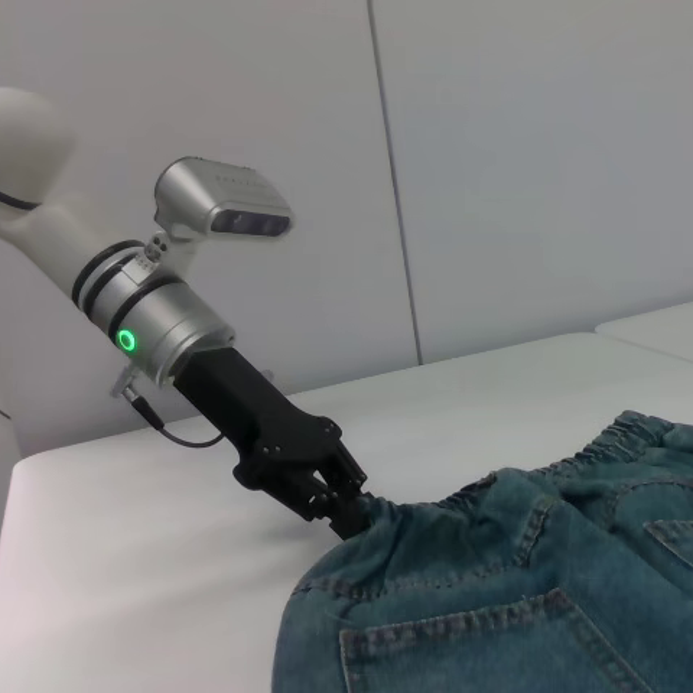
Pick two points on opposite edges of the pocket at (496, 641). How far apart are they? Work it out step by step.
Physical size ≈ 13.1 cm
Edges: (341, 641), (607, 641)
Size in the image = 607 − 341 = 266 px
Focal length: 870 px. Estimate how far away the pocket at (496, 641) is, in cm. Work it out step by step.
Distance from the camera = focal length × physical size / size in the image = 870 × 13.1 / 266 = 42.8 cm
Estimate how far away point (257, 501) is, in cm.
63.3
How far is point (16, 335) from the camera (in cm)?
79.7
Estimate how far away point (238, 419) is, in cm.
54.2
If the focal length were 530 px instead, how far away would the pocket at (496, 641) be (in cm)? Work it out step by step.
Distance from the camera = focal length × physical size / size in the image = 530 × 13.1 / 266 = 26.1 cm
